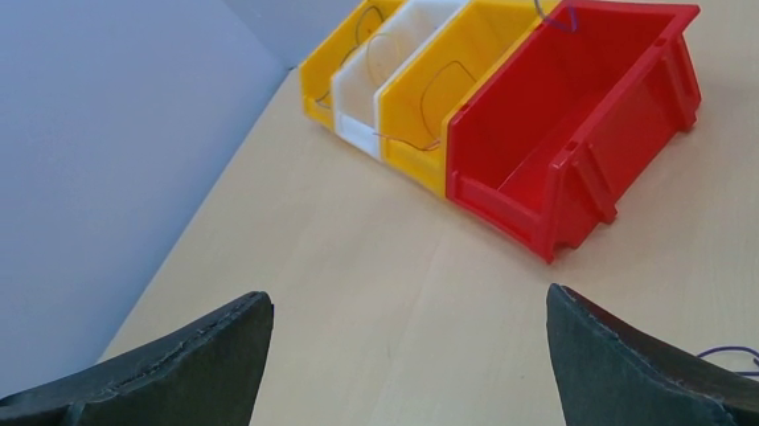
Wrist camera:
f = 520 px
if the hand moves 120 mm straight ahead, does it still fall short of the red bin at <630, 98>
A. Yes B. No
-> A
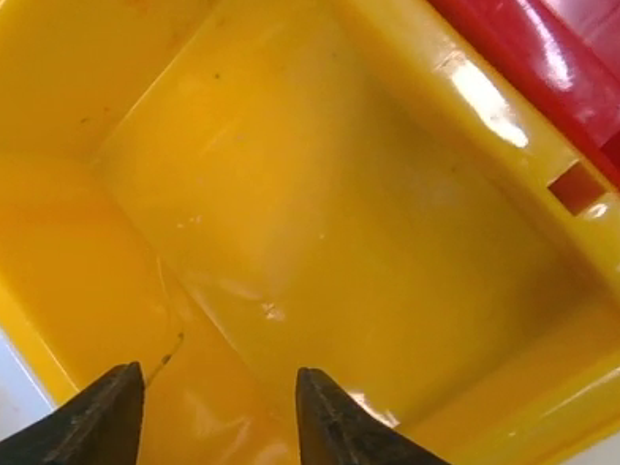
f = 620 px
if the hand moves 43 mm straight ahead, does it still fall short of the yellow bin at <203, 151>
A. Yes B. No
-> A
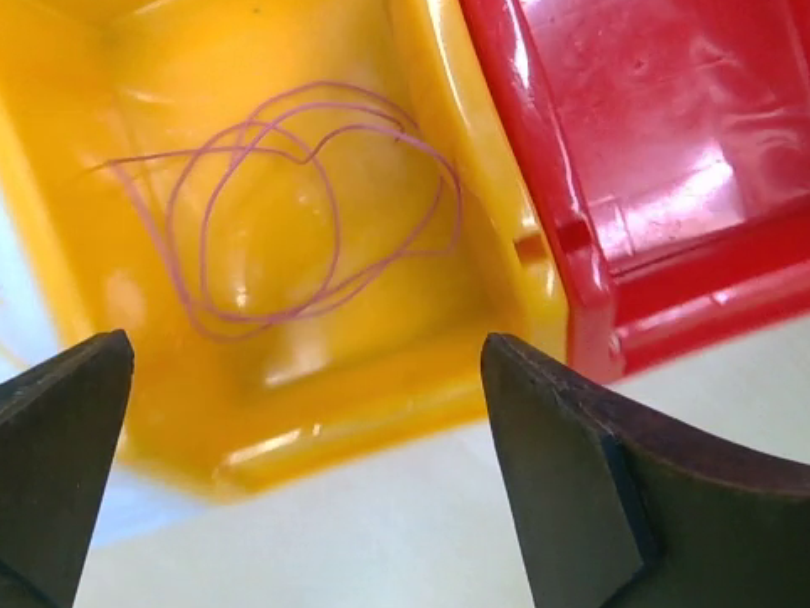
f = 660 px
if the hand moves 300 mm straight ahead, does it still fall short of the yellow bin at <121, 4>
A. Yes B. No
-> B
